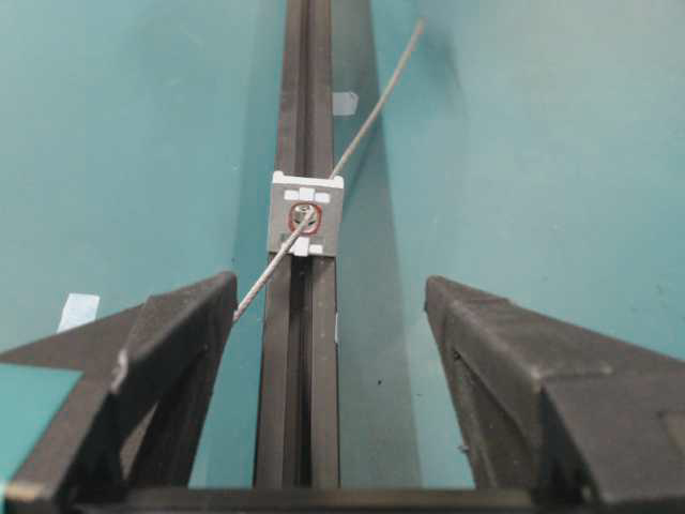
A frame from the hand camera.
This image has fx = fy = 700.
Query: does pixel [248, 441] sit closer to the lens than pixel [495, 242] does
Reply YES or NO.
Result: YES.
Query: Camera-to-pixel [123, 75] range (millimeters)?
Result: 312
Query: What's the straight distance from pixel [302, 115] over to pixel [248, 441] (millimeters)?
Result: 118
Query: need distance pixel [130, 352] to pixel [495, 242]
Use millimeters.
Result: 193
